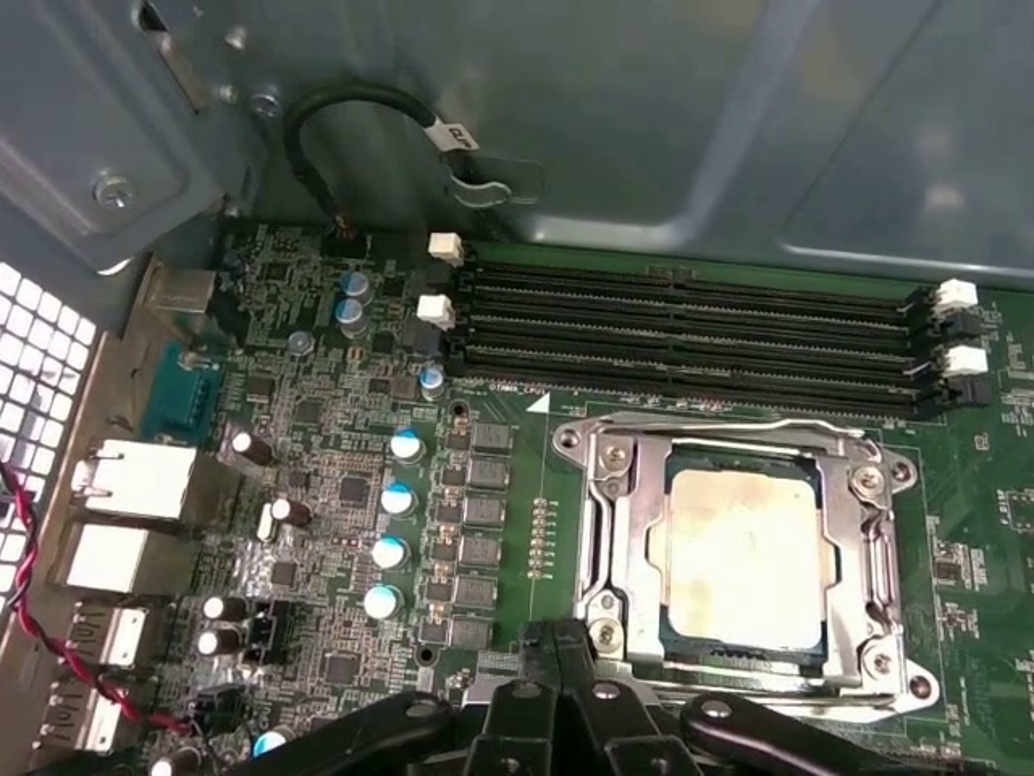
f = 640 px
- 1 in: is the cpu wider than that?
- Yes.
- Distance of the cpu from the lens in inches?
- About 6 in.
